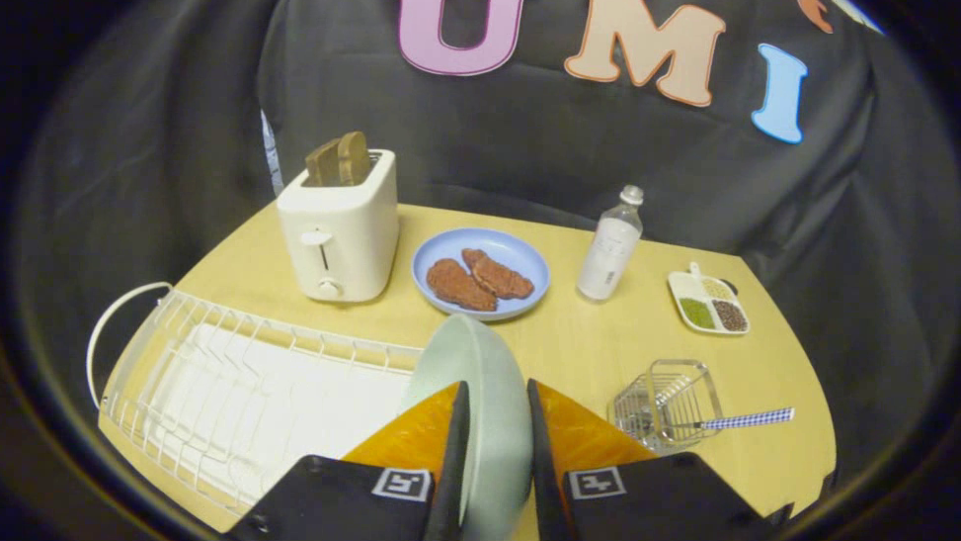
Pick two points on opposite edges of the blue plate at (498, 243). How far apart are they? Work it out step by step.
True size ≈ 20.6 cm
Opposite edges: (413, 274), (549, 274)
Apparent size = 549 - 413 = 136 px
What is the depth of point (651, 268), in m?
0.589
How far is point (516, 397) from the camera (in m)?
0.112
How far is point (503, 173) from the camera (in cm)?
74.3
